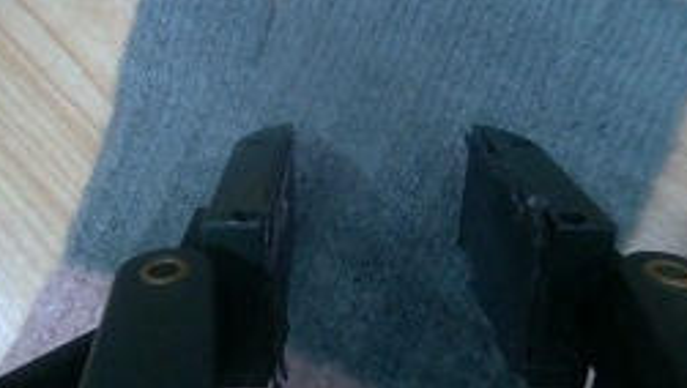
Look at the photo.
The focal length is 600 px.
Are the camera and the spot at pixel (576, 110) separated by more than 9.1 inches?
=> no
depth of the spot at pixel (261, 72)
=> 10.4 centimetres
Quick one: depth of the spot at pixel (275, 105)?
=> 10.2 centimetres
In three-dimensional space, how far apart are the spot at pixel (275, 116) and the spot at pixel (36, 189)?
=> 5.5 centimetres
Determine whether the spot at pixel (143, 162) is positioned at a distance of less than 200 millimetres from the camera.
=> yes
